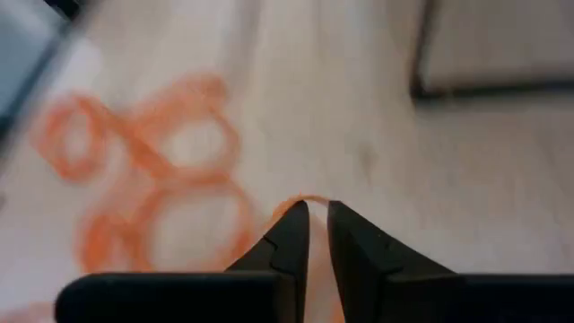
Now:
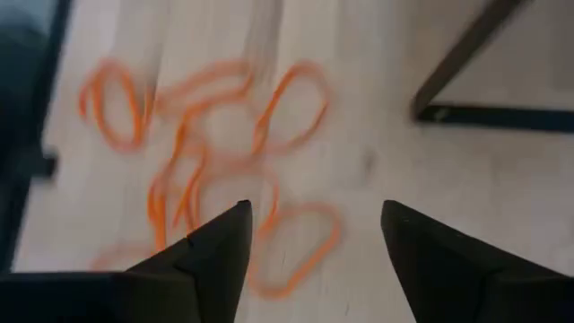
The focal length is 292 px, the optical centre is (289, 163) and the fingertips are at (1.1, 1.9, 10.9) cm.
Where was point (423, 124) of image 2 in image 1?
[425, 106]
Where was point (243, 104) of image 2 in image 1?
[213, 119]
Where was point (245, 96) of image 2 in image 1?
[216, 111]
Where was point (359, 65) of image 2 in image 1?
[339, 64]
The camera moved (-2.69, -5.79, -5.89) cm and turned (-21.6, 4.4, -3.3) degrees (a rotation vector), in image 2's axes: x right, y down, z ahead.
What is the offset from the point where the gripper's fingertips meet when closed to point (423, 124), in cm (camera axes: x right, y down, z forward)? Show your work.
Match in image 1: (425, 106)
Lens distortion: small
With the camera's turn undone = (425, 106) rotated by (21.6, -4.4, 3.3) degrees = (424, -10)
Shift in y = -10 - 124 = -134 px
Pixels from centre = -10 - 163 = -173 px
Depth = (focal length · move down - pixels from centre · move ahead) / shift = (292 · (-5.79) - (-173) · (-5.89)) / (-134) = (-1690.68 - 1018.97) / (-134) = -2709.65 / (-134) = 20.2 cm
Right of the camera = (x - centre x) · depth / focal length = (423 - 289) · 20.2 / 292 = 9.3 cm
Down from the camera = (y - centre y) · depth / focal length = (124 - 163) · 20.2 / 292 = -2.7 cm
From the fingertips = (right, down, depth) - fingertips = (9.3, -2.7, 20.2) - (1.1, 1.9, 10.9) = (8.2, -4.6, 9.3) cm
Between the fingers? no
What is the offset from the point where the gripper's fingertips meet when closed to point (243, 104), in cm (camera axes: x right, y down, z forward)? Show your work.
Match in image 1: (213, 119)
Lens distortion: small
With the camera's turn undone = (213, 119) rotated by (21.6, -4.4, 3.3) degrees = (182, -16)
Shift in y = -16 - 104 = -120 px
Pixels from centre = -16 - 163 = -179 px
Depth = (focal length · move down - pixels from centre · move ahead) / shift = (292 · (-5.79) - (-179) · (-5.89)) / (-120) = (-1690.68 - 1054.31) / (-120) = -2744.99 / (-120) = 22.9 cm
Right of the camera = (x - centre x) · depth / focal length = (243 - 289) · 22.9 / 292 = -3.6 cm
Down from the camera = (y - centre y) · depth / focal length = (104 - 163) · 22.9 / 292 = -4.6 cm
From the fingertips = (right, down, depth) - fingertips = (-3.6, -4.6, 22.9) - (1.1, 1.9, 10.9) = (-4.7, -6.5, 12.0) cm
Between the fingers? no
